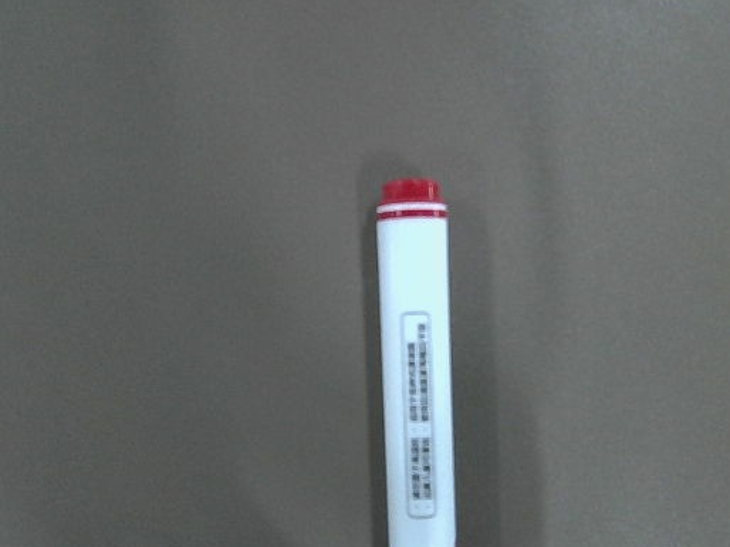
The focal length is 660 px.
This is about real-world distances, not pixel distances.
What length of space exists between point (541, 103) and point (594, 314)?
5.3cm

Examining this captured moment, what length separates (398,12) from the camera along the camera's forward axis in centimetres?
16.0

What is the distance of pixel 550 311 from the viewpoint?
0.158 meters

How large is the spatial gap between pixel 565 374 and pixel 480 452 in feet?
0.092

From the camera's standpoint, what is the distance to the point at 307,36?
160 mm

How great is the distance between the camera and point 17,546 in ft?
0.521

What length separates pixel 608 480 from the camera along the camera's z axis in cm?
15.7

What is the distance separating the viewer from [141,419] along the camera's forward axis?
159 mm

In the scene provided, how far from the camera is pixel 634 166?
15.8 cm

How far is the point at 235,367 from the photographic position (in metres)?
0.159

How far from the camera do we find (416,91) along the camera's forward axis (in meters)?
0.159

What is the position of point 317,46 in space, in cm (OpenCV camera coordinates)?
(-1.1, -5.4, 16.0)

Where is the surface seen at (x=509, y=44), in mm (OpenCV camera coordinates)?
(35, -55, 159)

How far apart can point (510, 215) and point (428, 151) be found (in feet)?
0.082

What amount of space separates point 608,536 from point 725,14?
129 millimetres

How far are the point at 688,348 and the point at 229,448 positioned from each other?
113mm

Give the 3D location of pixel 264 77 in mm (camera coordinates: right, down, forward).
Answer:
(-24, -47, 160)

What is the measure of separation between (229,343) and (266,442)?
0.026 metres
